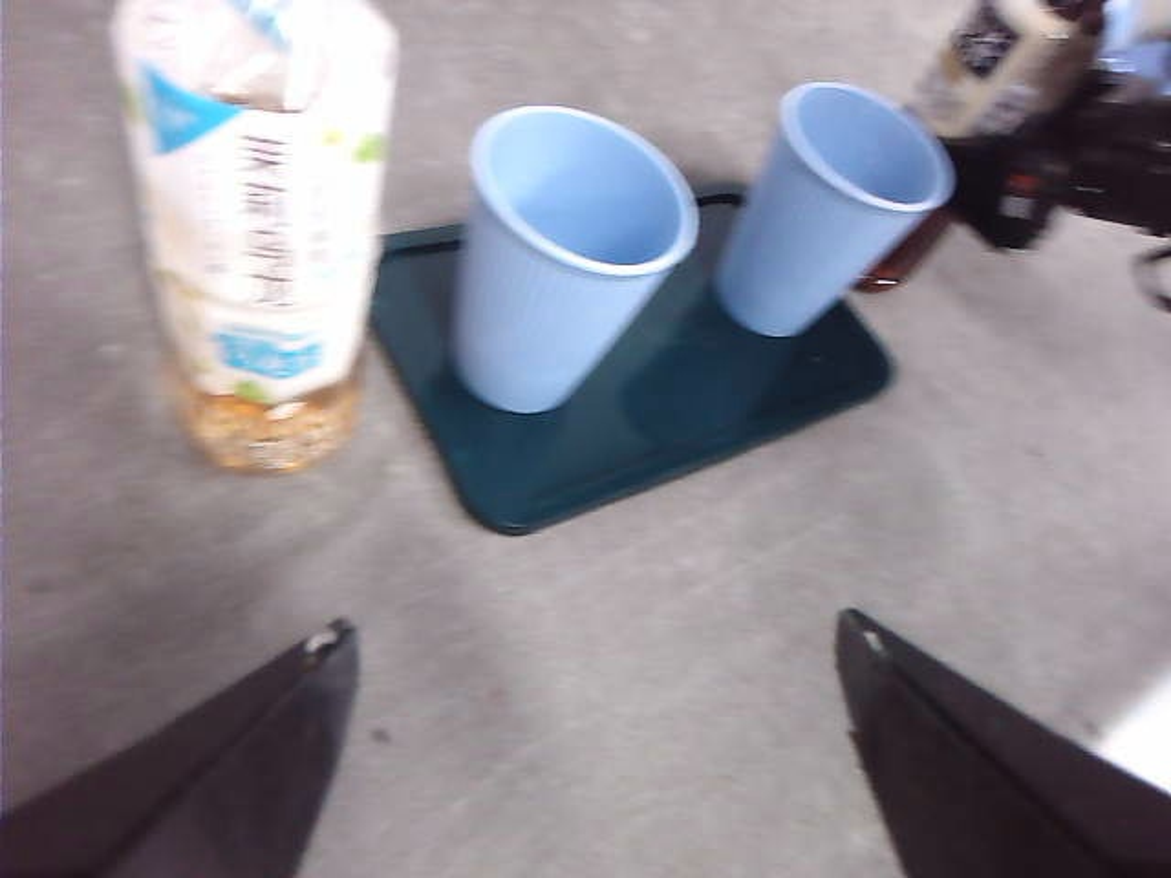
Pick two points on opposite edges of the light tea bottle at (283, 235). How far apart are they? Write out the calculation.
Actual span ≈ 6.5 cm
Endpoints: (143, 235), (379, 235)
Span in the image = 379 - 143 = 236 px
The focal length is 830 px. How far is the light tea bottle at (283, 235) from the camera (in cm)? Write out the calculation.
Distance = focal length * actual span / span in the image = 830 * 6.5 / 236 = 22.9 cm
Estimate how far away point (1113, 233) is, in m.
0.639
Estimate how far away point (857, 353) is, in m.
0.461
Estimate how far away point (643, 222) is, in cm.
33.1
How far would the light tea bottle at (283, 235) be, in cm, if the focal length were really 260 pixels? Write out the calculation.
Distance = focal length * actual span / span in the image = 260 * 6.5 / 236 = 7.2 cm
